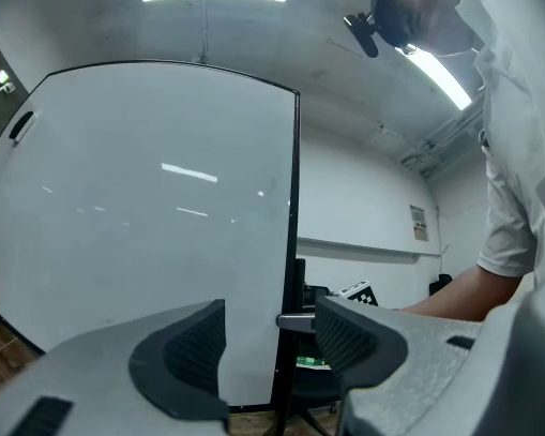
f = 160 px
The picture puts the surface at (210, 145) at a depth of 34.5 centimetres.
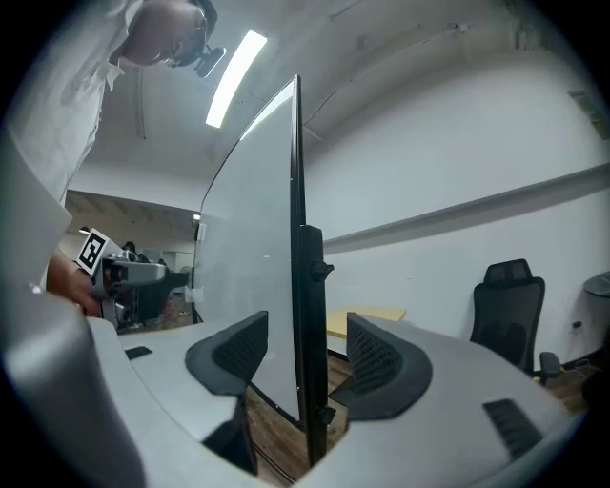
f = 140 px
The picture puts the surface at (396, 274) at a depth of 123.6 centimetres.
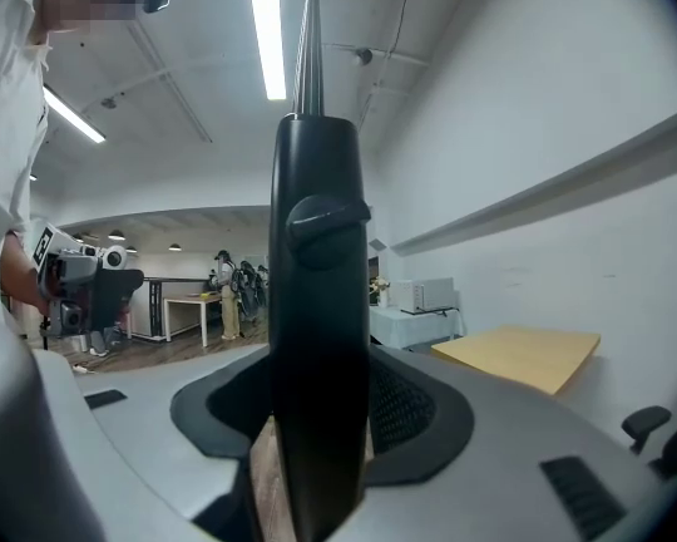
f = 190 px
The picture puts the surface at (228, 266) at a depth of 320.0 centimetres.
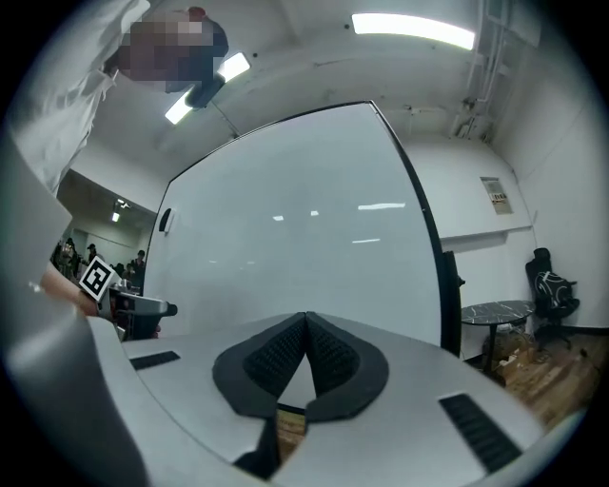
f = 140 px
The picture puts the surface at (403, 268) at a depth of 24.5 centimetres.
